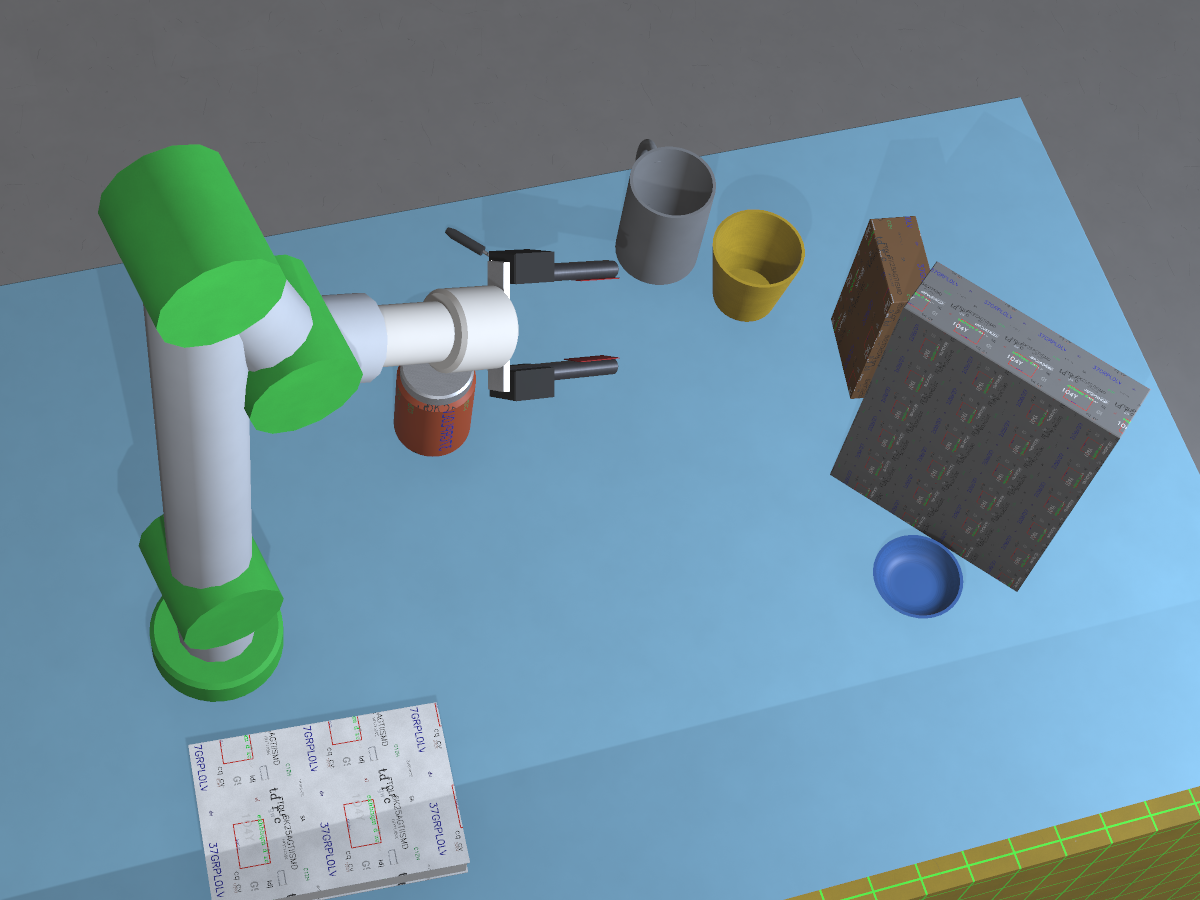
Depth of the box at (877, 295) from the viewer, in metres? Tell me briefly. The distance from the camera to the box at (877, 295) is 1.98 meters.
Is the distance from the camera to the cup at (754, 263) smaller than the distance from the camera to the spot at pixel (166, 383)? no
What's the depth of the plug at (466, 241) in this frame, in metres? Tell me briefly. The depth of the plug at (466, 241) is 2.11 meters.
